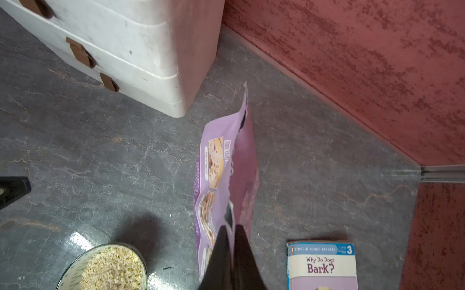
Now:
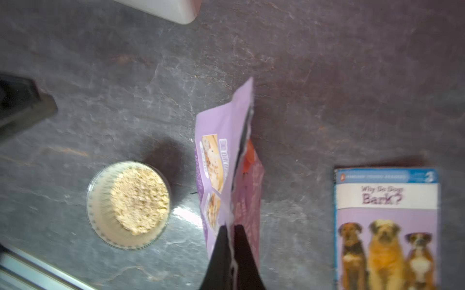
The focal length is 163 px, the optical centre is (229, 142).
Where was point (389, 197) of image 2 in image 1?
[325, 267]
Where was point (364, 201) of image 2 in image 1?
[308, 271]
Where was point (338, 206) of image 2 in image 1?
[290, 276]
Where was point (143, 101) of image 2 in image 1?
[130, 178]
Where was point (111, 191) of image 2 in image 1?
[83, 272]
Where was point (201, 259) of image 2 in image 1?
out of view
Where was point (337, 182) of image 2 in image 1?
[288, 254]
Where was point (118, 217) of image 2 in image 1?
out of view
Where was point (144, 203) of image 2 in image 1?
[119, 286]
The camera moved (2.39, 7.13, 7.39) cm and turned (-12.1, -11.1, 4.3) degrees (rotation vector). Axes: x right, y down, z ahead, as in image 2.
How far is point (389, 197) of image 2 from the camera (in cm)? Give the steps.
Same point in image 1: (325, 267)
Lens distortion: small, but non-square pixels can throw off triangulation
Estimated depth ≈ 27.0 cm
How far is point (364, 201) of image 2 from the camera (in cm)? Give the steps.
Same point in image 1: (308, 271)
Lens distortion: small, but non-square pixels can throw off triangulation
Estimated depth ≈ 27.7 cm
